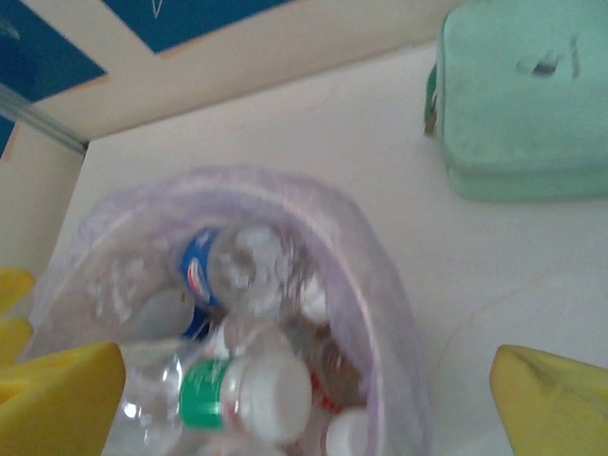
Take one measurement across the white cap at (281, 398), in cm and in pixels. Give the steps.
Physical size ≈ 3.8 cm
Edges: (238, 398), (311, 398)
Apparent size = 311 - 238 = 73 px
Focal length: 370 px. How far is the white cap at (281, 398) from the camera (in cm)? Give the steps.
Depth = focal length * physical size / apparent size = 370 * 3.8 / 73 = 19.3 cm
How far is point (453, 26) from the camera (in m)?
0.469
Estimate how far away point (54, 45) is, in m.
0.677
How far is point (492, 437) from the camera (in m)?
0.376
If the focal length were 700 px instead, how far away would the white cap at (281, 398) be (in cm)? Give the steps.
Depth = focal length * physical size / apparent size = 700 * 3.8 / 73 = 36.4 cm
